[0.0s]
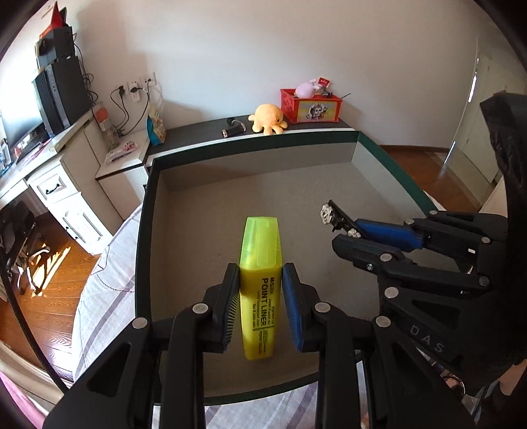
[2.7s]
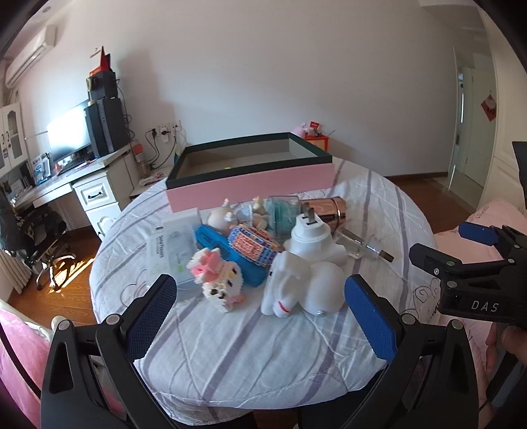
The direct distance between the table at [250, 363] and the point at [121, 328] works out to 0.11 m.
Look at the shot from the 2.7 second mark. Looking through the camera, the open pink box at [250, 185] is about 0.32 m away.
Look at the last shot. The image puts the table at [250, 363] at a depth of 0.12 m.
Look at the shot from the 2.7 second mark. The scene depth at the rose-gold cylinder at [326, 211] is 0.23 m.
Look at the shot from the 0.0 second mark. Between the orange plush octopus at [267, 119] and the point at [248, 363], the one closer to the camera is the point at [248, 363].
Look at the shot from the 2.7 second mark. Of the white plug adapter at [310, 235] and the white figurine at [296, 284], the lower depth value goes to the white figurine.
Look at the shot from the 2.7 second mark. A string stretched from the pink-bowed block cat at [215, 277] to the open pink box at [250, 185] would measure 0.19 m.
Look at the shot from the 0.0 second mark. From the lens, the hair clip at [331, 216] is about 0.15 m away.
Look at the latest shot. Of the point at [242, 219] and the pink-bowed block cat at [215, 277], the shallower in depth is the pink-bowed block cat at [215, 277].
